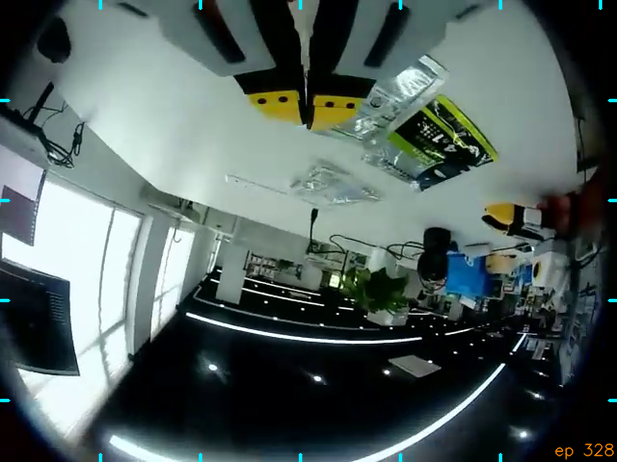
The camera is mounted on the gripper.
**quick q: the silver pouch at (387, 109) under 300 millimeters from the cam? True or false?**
True

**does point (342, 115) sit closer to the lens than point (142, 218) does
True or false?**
True

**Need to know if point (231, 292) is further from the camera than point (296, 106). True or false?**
True

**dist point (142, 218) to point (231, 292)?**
About 3843 millimeters

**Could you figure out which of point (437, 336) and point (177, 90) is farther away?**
Point (437, 336)

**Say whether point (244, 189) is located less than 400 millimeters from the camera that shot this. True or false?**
False

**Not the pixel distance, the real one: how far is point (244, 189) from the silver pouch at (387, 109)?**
About 456 millimeters

